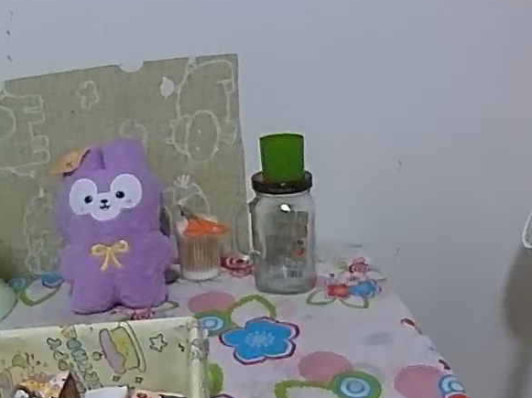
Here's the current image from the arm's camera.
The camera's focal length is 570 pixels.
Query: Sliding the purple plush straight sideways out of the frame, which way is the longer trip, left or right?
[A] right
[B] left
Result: [A]
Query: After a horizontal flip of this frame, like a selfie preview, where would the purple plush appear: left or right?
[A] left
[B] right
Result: [B]
